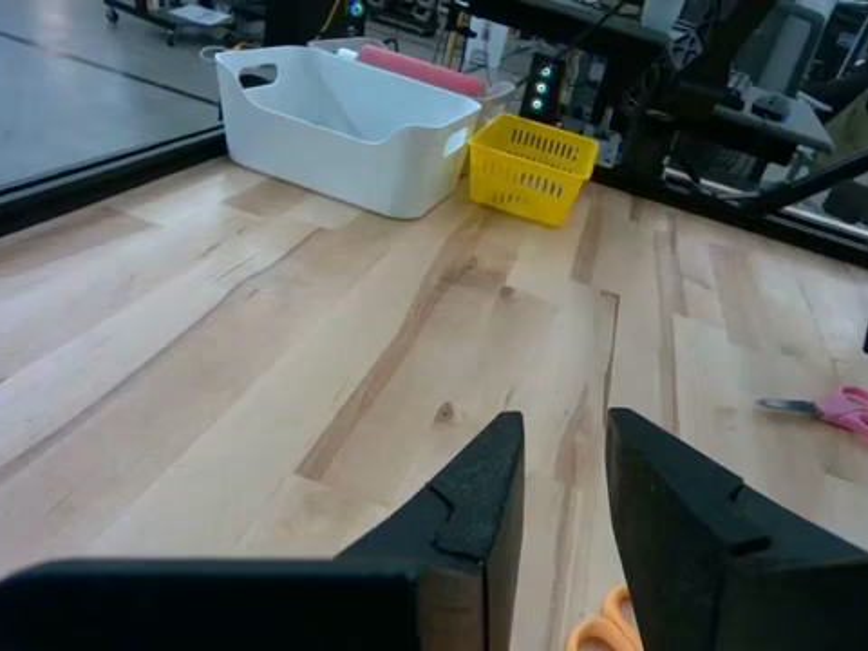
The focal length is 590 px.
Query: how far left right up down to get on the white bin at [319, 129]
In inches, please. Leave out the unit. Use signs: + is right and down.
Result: -6.4, -1.9
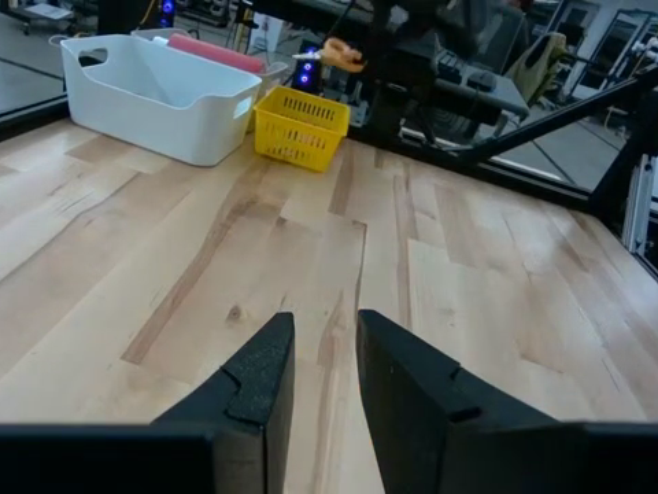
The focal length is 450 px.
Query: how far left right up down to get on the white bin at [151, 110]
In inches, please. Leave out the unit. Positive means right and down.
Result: -5.9, -1.4
